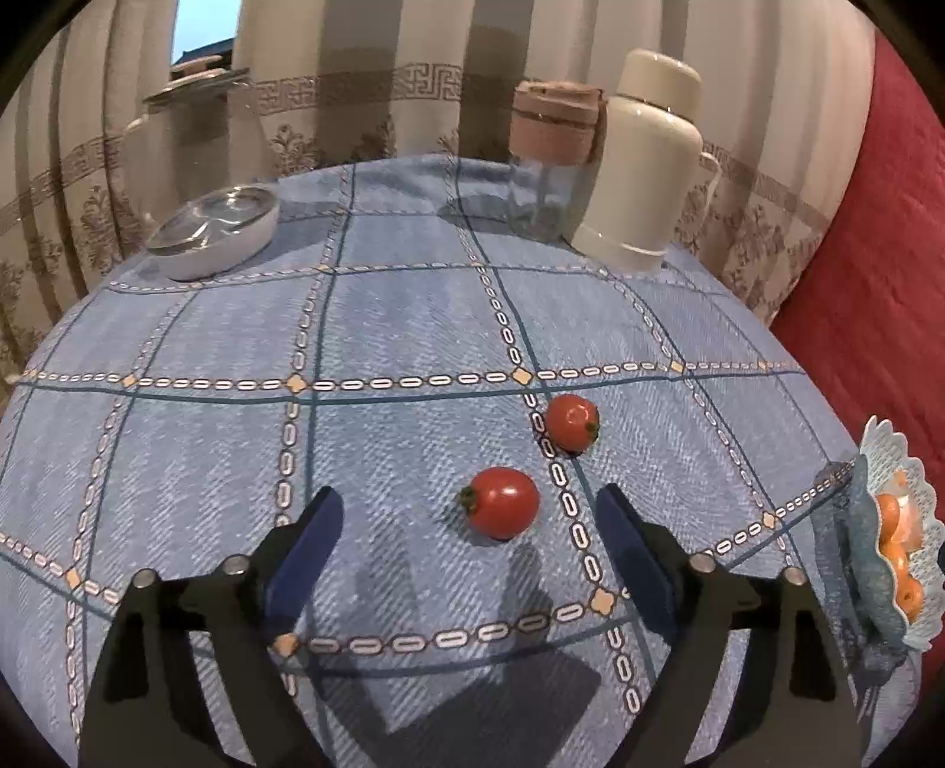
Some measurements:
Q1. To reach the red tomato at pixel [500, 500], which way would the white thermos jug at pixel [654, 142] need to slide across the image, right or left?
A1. Left.

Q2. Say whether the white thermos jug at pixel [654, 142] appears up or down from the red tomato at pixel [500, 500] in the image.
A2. Up.

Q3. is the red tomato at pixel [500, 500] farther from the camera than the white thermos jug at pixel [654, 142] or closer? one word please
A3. Closer.

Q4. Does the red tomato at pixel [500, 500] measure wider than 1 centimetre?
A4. Yes.

